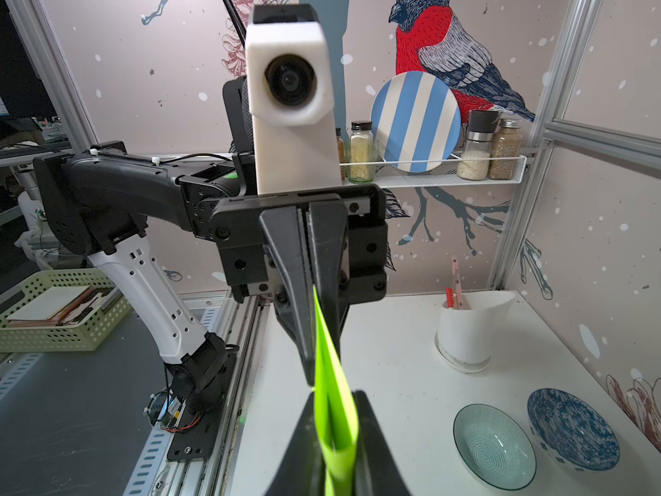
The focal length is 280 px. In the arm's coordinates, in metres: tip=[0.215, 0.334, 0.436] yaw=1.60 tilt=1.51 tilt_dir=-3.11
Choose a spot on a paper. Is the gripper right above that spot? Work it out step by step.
Paper: at (334, 404)
Spot straight below the gripper: below the picture
Error right in the picture ~ -0.001 m
Error up in the picture ~ -0.010 m, after correcting for the viewing angle (in raw pixels, the point is above the landing spot)
Picture right, in the arm's axes = (cos(yaw), sin(yaw)) = (cos(1.60), sin(1.60)) = (-0.029, 1.000)
Picture up, in the arm's axes = (-sin(yaw), cos(yaw)) = (-1.000, -0.029)
Move = error right * picture right + error up * picture up = -0.001 * (-0.029, 1.000) + (-0.010) * (-1.000, -0.029) = (0.010, -0.001) m
New position = tip + move = (0.215, 0.334) + (0.010, -0.001) = (0.225, 0.333) m
Length of the move = sqrt(0.010**2 + (-0.001)**2) = 0.010 m
Lined up (within 0.02 m)? 0.010 < 0.02, so yes
